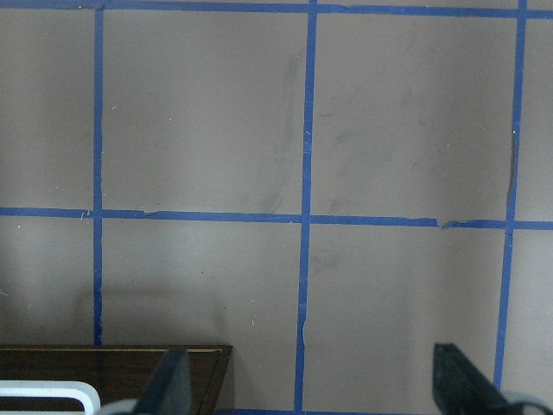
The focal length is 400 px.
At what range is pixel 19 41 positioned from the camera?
17.88 inches

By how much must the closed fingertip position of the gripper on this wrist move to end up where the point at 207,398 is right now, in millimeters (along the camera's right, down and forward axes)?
(-75, 113, 201)

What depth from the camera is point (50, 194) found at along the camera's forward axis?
46.8cm

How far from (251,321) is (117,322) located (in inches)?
6.31

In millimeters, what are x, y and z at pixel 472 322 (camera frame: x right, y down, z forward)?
(232, 135, 477)

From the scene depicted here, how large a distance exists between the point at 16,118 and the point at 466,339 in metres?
0.587

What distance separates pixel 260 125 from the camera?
46.0 centimetres

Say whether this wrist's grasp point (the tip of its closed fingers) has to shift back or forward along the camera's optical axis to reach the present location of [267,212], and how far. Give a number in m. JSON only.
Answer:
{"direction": "forward", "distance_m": 0.308}

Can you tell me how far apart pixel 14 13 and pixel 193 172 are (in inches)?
10.66

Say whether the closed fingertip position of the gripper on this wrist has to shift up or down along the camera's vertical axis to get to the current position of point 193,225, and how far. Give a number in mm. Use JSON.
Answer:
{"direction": "up", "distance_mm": 39}

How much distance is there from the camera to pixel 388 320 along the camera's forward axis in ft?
1.566

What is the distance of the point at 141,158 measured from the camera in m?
0.464

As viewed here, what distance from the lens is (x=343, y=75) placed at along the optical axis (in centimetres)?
45.4

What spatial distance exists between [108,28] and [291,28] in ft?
0.679

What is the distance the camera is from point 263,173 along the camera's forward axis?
464 millimetres

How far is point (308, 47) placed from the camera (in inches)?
17.80

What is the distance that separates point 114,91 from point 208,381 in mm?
333

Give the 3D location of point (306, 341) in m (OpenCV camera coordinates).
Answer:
(0.034, 0.159, 0.480)

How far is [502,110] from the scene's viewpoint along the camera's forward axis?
0.456 metres

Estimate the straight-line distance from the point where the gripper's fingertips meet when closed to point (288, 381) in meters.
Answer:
0.357

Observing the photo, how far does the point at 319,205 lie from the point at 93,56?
1.011 ft

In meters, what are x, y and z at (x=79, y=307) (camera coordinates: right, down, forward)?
(-0.237, 0.117, 0.478)
